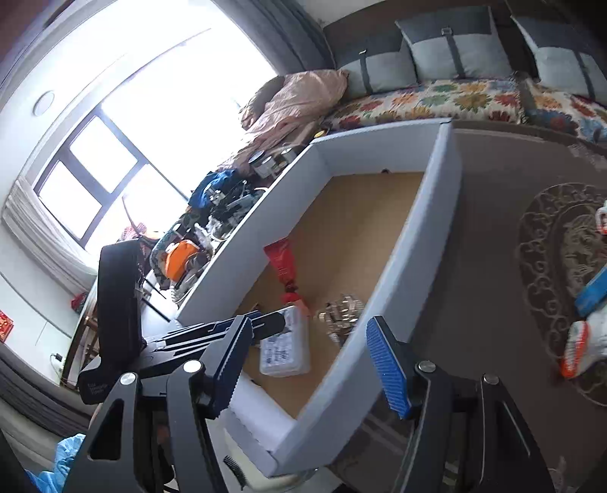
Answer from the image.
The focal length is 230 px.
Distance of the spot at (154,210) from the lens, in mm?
2472 mm from the camera.
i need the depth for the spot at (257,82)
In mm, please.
2353 mm, roughly.
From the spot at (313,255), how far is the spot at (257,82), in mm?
Close to 3096 mm.
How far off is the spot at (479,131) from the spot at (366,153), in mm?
Roughly 284 mm in a straight line.
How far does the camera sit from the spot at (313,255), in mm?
Around 400 mm.
